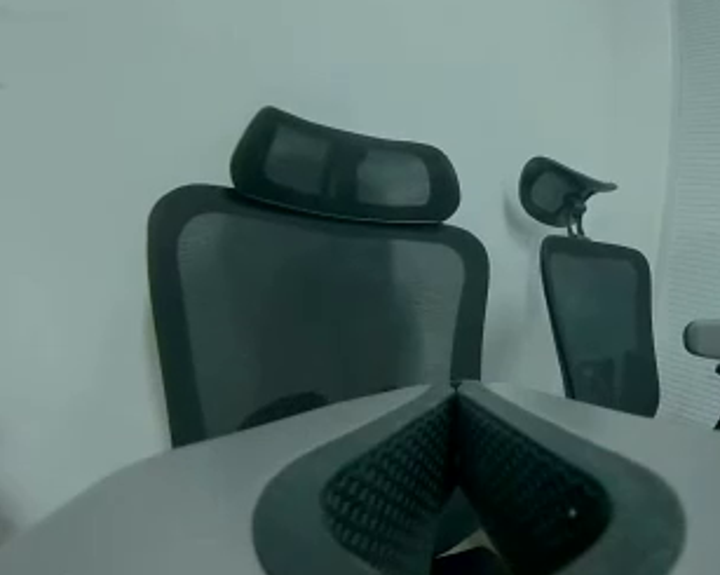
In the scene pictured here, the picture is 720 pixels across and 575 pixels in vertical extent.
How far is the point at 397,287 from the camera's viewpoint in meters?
0.54

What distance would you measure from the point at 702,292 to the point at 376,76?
1127 millimetres

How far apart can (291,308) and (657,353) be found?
1149mm

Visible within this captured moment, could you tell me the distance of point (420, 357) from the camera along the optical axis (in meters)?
0.53

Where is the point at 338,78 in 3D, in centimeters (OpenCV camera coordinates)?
(-5.4, -38.6, 60.1)

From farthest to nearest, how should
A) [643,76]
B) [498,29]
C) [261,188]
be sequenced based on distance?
[643,76] → [498,29] → [261,188]

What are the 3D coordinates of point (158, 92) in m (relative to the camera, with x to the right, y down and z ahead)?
(-0.331, -0.283, 0.489)

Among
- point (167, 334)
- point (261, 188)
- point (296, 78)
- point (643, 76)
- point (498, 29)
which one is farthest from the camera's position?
point (643, 76)

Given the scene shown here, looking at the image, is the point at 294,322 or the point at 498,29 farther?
the point at 498,29

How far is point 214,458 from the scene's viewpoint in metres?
0.08

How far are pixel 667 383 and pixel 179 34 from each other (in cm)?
153.4

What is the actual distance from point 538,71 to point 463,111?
1.072ft

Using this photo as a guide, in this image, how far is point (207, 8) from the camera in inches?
18.60

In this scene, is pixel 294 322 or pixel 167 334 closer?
pixel 167 334

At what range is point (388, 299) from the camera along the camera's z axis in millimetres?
529

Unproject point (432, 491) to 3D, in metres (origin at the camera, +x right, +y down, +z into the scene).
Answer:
(0.019, 0.062, 0.102)

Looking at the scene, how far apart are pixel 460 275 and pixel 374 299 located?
0.17m

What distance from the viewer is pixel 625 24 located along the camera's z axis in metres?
0.84

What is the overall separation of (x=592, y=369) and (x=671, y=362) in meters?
0.56

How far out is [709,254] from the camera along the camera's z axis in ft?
2.47

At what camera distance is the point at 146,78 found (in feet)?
1.56

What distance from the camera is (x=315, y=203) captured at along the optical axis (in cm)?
51.3

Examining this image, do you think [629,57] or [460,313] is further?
[629,57]
